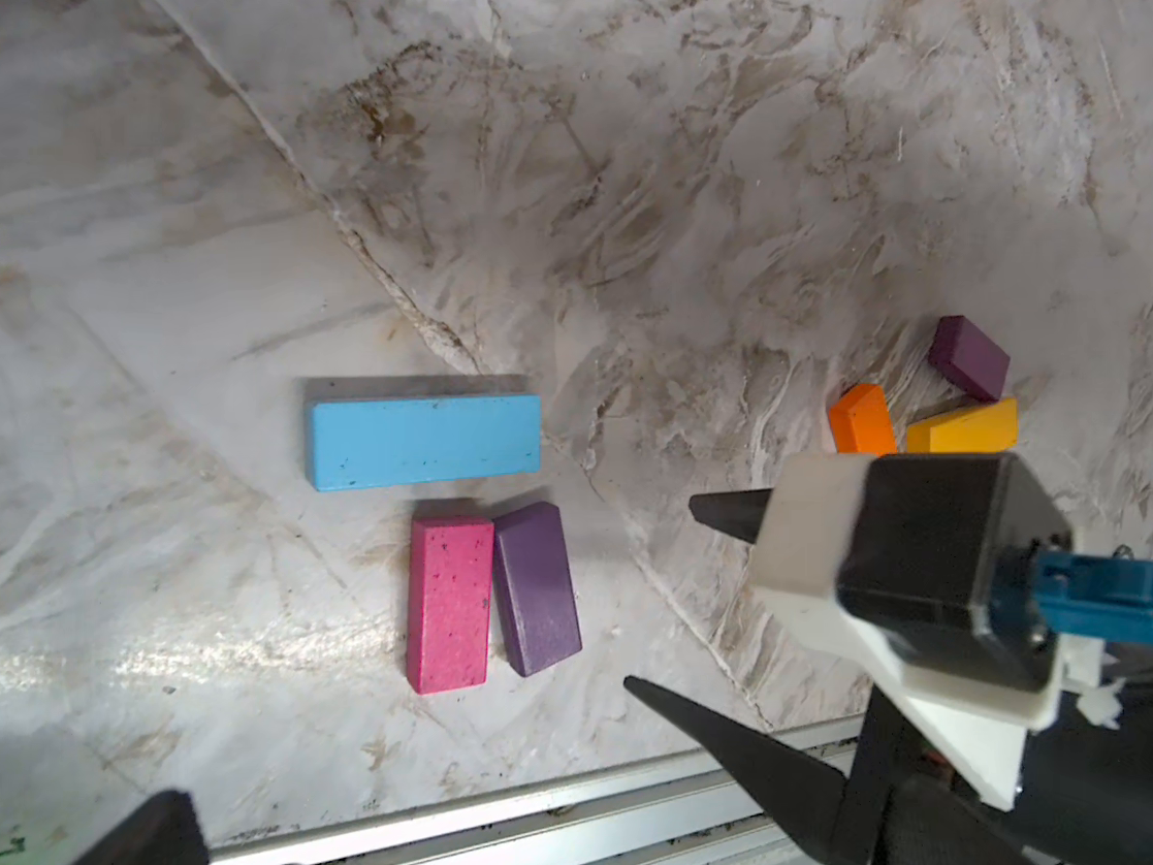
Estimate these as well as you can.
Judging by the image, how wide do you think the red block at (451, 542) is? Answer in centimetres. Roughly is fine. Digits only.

3

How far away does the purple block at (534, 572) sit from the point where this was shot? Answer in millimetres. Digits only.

277

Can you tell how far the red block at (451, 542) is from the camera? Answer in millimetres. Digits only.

257

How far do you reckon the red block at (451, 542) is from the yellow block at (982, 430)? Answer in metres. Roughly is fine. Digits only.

0.35

